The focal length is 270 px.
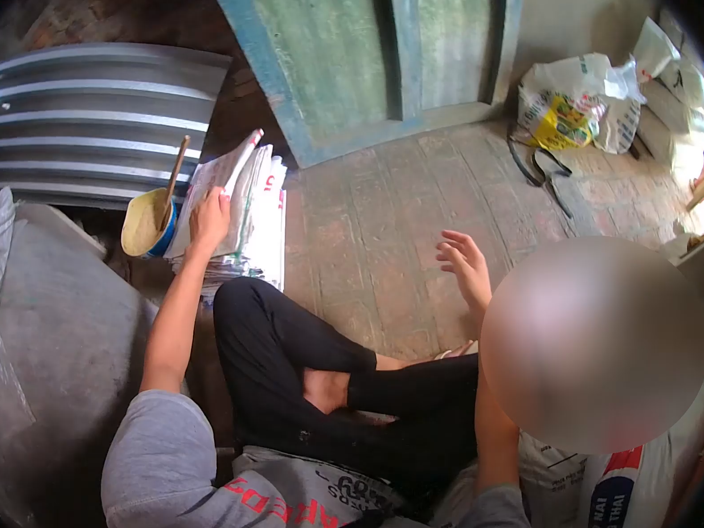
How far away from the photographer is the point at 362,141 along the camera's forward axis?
81.1 centimetres

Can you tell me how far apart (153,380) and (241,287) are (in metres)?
0.260

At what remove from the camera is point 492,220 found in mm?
700

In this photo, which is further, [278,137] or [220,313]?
[278,137]

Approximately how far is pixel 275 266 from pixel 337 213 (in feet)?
0.749

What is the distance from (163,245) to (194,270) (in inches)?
13.63

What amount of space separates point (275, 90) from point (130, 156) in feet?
1.690

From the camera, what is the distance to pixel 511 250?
2.133ft

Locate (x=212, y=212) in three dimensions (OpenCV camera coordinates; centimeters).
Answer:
(-25.6, -9.7, 45.5)

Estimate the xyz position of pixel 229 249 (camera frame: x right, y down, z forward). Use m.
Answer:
(-0.264, -0.033, 0.548)

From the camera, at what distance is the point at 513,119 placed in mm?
777

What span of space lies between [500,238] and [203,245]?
71.2cm

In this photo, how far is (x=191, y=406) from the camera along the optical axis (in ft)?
0.837

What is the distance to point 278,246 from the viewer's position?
0.731 meters

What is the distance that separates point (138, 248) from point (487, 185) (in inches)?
43.70

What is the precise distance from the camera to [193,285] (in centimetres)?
39.4

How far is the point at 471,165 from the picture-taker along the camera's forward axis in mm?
771

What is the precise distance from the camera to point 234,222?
58.3 cm

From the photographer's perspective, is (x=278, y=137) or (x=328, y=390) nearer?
(x=328, y=390)

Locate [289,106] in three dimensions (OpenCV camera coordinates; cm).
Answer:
(-15.6, -41.2, 61.2)
